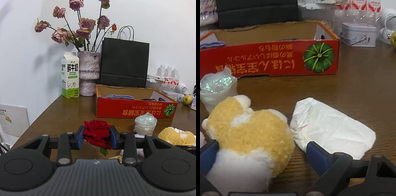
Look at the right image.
Q: Which is further into the scene, the glittery plastic cup at x=217, y=90 or the tin at x=359, y=34? Answer in a sentence.
A: Of the two, the glittery plastic cup at x=217, y=90 and the tin at x=359, y=34, the farther is the tin.
Q: From this vantage point, how far off is the red cardboard box at x=258, y=64? Answer in a sentence.
A: The red cardboard box at x=258, y=64 sits 12.7 in from the camera.
Q: Could you estimate how far the spot at x=239, y=151 is from the camera? Answer in a sentence.
A: The camera sees the spot at x=239, y=151 at a depth of 4.3 in.
Q: What's the length of the vector from the glittery plastic cup at x=217, y=90 to the red cardboard box at x=258, y=64? Answer in a sentence.
A: The glittery plastic cup at x=217, y=90 and the red cardboard box at x=258, y=64 are 4.9 in apart.
Q: What's the spatial distance between the tin at x=359, y=34 and the spot at x=213, y=159? Answer in a sentence.
A: In the real scene, the tin at x=359, y=34 and the spot at x=213, y=159 are separated by 20.6 in, point to point.
